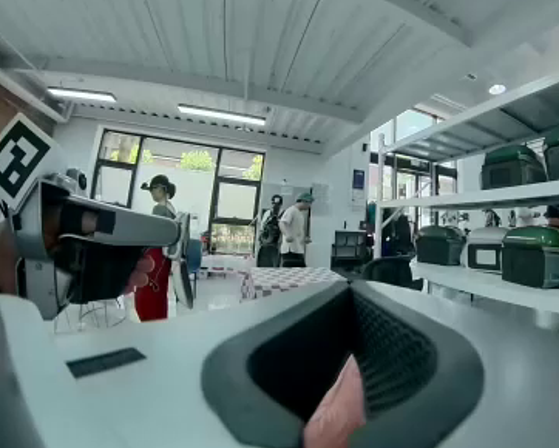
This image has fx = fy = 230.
* **the point at (x=281, y=166) depth value:** 15 ft.
* **the point at (x=329, y=139) observed depth:** 14 ft.
* **the point at (x=366, y=0) vs the point at (x=230, y=142) closest:** The point at (x=366, y=0).
* **dist the point at (x=230, y=142) to the point at (x=329, y=139):** 7 ft.
* **3D distance between the point at (x=301, y=25) and the point at (x=281, y=166):** 10 ft.
